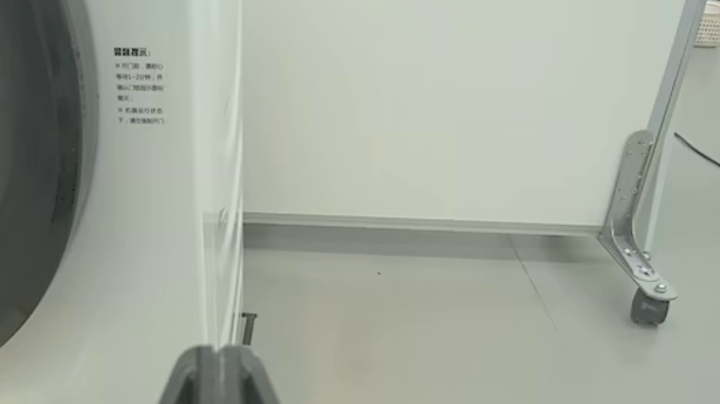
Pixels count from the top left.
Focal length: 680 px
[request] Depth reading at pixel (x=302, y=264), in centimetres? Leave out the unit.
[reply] 115.4
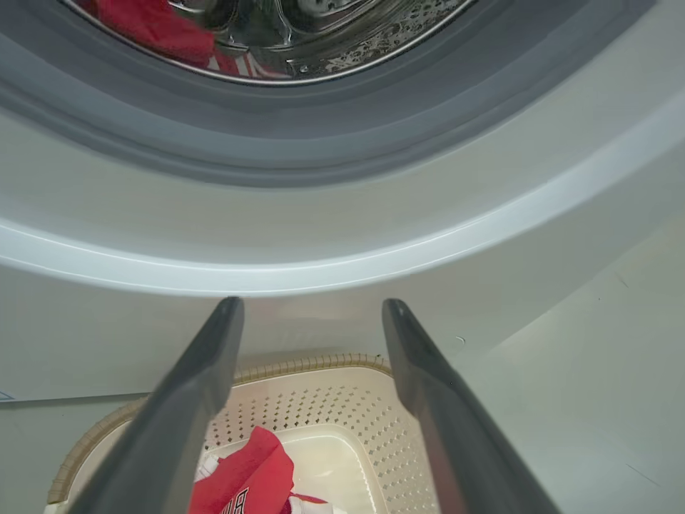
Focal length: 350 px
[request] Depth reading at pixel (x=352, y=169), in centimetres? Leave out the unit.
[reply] 20.2
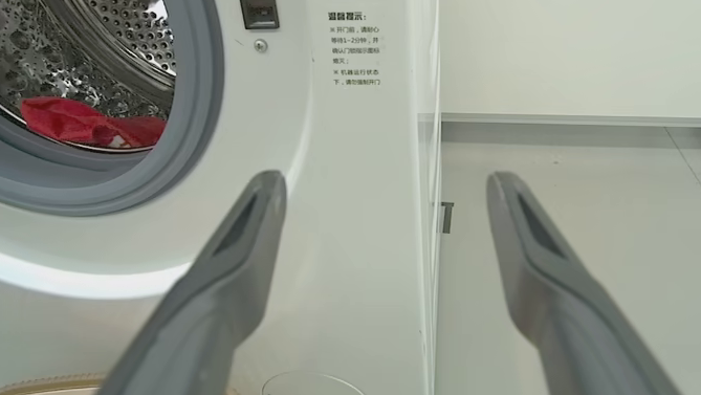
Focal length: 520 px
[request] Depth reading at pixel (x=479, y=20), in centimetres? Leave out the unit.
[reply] 85.9
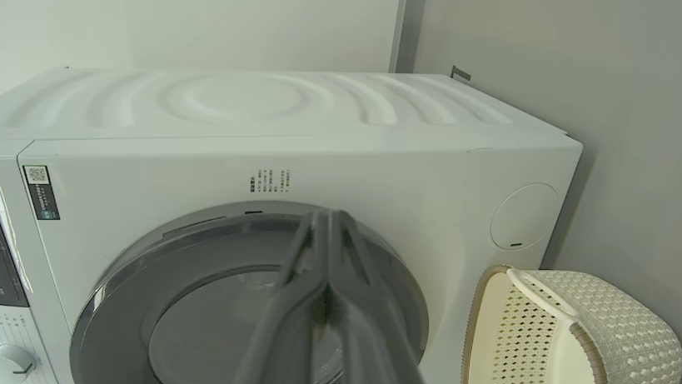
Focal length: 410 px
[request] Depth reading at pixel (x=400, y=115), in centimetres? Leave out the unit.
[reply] 60.7
